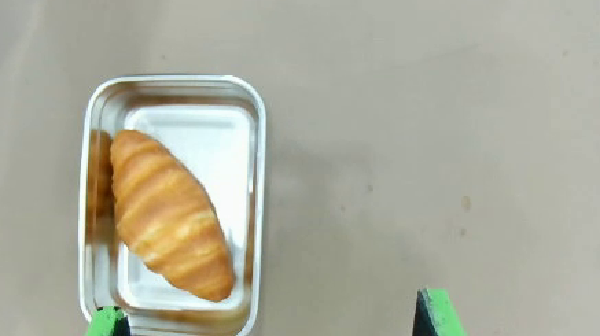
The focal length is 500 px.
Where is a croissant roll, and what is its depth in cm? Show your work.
Pixel: (164, 213)
Opposite edges: (111, 162), (232, 283)
Size in the image = sqrt((232 - 111)^2 + (283 - 162)^2) = 171 px
Real size: about 12.9 cm
Distance = focal length * real size / size in the image = 500 * 12.9 / 171 = 37.7 cm
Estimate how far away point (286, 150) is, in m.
0.385
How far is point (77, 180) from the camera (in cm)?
39.3
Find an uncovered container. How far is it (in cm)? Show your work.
Pixel: (206, 117)
Opposite edges: (80, 206), (263, 212)
Size in the image = sqrt((263 - 80)^2 + (212 - 206)^2) = 183 px
Real size: about 13.4 cm
Distance = focal length * real size / size in the image = 500 * 13.4 / 183 = 36.6 cm
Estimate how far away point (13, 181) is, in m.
0.395
